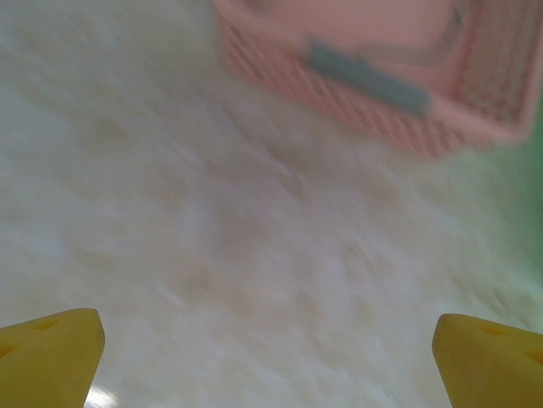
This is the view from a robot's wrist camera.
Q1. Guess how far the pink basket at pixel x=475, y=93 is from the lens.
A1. Somewhere near 266 millimetres.

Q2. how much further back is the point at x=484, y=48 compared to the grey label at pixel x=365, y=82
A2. Roughly 90 millimetres.

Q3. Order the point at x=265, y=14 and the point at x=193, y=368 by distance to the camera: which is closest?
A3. The closer one is the point at x=193, y=368.

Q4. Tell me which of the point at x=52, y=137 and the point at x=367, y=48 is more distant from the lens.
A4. The point at x=367, y=48, it's more distant.

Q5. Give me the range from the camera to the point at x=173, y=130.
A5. That's 251 millimetres.

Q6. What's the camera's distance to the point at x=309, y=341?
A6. Maybe 239 millimetres.

